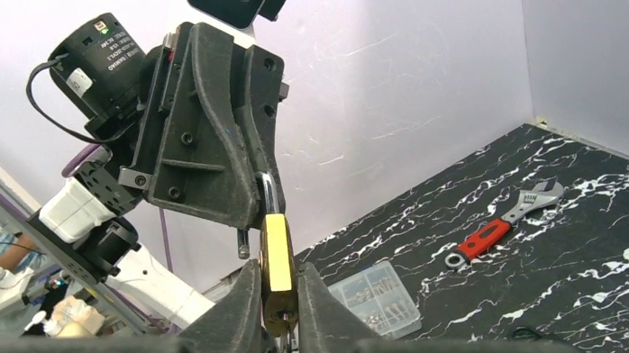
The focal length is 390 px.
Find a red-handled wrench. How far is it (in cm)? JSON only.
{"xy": [537, 198], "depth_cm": 69.8}
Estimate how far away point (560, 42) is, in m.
0.734
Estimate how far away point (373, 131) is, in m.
0.839
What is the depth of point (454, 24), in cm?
76.5
